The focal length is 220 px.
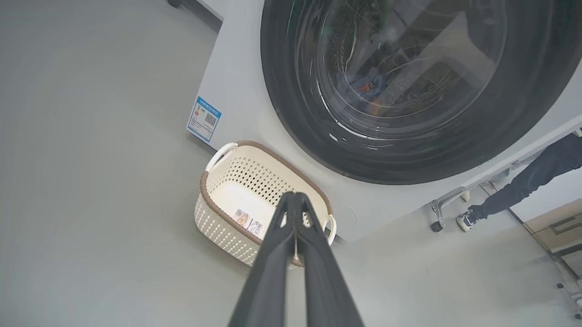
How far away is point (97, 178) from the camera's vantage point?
1.285 feet

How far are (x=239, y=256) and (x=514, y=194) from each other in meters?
1.478

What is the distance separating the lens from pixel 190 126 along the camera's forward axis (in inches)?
20.89

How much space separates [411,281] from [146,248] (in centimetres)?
78.2

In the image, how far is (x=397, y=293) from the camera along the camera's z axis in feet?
2.151

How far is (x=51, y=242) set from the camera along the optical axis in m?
0.303

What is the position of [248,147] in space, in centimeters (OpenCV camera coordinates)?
(-9.1, -2.5, 48.4)

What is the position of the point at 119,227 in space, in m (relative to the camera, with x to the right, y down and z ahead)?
(-0.290, 0.116, 0.367)

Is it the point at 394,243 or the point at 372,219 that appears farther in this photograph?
the point at 394,243

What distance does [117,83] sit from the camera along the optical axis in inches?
21.23

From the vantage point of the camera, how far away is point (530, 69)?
0.277 metres

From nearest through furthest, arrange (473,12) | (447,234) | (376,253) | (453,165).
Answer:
1. (473,12)
2. (453,165)
3. (376,253)
4. (447,234)

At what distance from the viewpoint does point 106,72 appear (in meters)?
0.539

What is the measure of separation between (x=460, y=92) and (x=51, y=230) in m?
0.677

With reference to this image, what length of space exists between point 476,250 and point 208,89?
1.596 m

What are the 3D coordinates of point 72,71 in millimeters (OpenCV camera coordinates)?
(-509, -206, 487)

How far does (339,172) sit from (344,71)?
19.5 centimetres

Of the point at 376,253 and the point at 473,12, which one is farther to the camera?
the point at 376,253

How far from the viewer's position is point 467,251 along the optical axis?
1147mm

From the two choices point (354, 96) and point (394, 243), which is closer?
point (354, 96)

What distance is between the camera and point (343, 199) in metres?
0.541

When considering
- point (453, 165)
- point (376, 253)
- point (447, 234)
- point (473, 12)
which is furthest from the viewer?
point (447, 234)

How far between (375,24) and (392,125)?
17.8 centimetres
